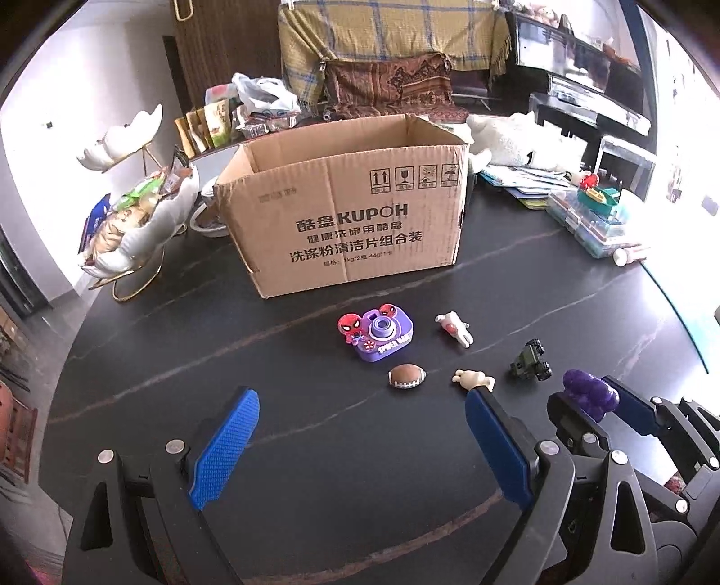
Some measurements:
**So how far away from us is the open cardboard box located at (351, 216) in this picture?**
The camera is 9.7 inches from the open cardboard box located at (351, 216).

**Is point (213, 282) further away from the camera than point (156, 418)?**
yes

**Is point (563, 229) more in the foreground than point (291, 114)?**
yes

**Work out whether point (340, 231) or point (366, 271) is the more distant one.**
Point (366, 271) lies farther out.

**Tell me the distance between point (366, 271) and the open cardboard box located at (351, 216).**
Just about 2.9 inches.

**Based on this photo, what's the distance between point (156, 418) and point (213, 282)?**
Best guess: 8.0 inches.

